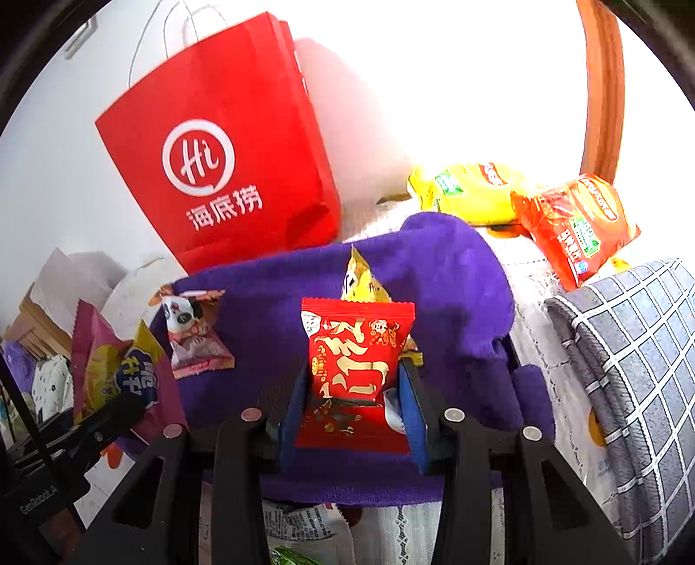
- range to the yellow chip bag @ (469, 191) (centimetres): 26
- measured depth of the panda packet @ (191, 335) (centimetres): 20
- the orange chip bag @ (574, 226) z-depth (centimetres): 19
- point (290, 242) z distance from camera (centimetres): 30
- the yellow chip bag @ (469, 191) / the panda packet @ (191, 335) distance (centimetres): 31
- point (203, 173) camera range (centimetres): 22
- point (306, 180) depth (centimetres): 24
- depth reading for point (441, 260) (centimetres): 22
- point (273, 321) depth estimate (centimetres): 24
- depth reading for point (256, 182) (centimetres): 24
